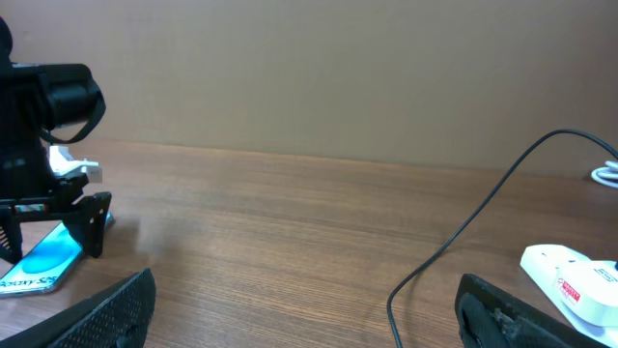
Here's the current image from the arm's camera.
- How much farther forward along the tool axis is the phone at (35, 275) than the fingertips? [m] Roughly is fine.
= 0.20
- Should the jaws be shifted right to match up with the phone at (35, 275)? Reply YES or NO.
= NO
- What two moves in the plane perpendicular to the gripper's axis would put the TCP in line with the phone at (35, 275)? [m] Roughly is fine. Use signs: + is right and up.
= -0.31, -0.18
